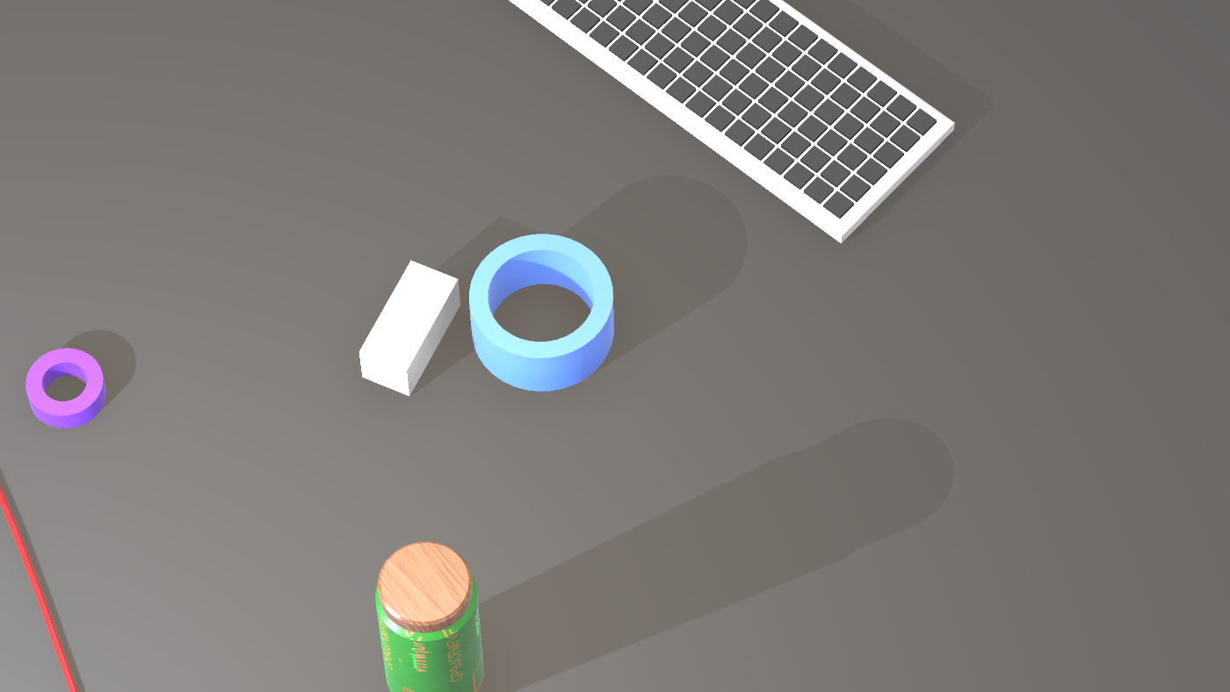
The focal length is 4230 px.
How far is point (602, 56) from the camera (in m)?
3.15
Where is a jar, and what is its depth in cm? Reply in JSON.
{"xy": [429, 621], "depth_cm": 277.6}
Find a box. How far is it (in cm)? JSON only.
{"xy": [409, 327], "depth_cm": 300.7}
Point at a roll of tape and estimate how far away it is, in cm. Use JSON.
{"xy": [541, 269], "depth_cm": 305.0}
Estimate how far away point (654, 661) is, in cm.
291.7
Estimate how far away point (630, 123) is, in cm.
313.6
